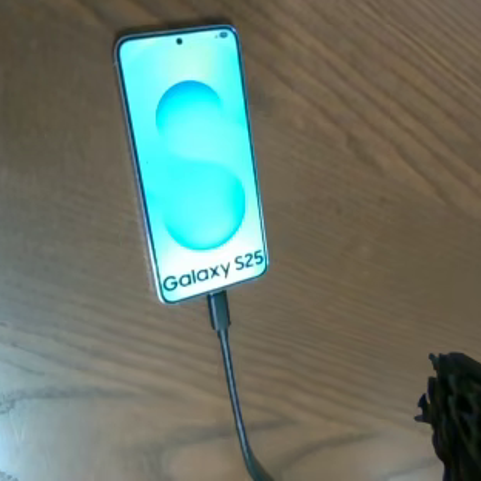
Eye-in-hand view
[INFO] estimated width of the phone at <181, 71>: 6.8 cm
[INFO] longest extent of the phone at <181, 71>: 14.5 cm
